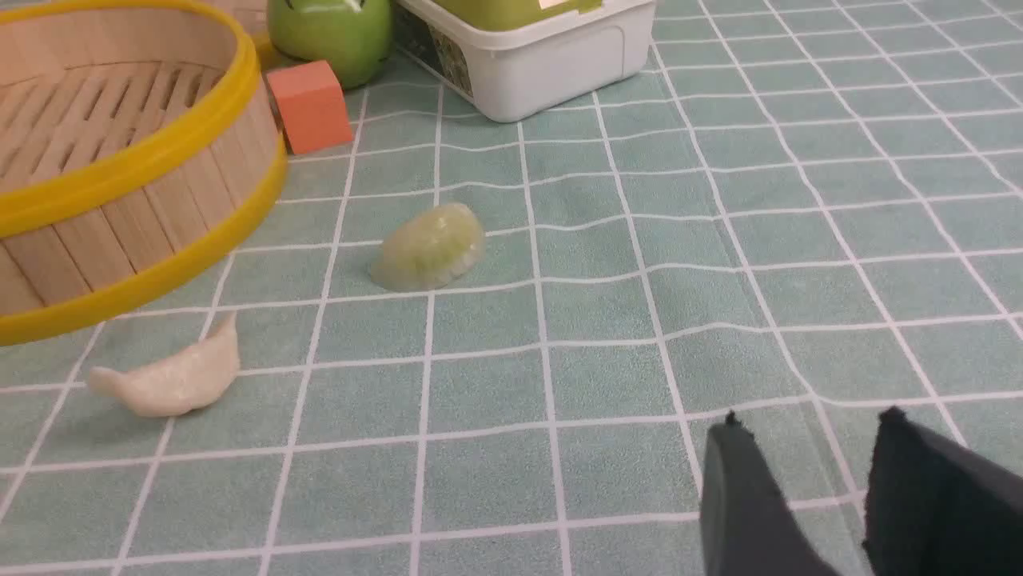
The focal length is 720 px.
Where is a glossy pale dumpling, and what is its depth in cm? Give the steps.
Position in the image: (431, 250)
Opposite edges: (376, 283), (478, 222)
Size in pixels = √((478 - 376)² + (283 - 222)²) = 119 px
Real size ≈ 5.4 cm
Distance from the camera = focal length · real size / size in pixels = 720 · 5.4 / 119 = 32.7 cm
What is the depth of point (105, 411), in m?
0.282
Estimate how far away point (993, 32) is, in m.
0.478
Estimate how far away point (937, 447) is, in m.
0.098
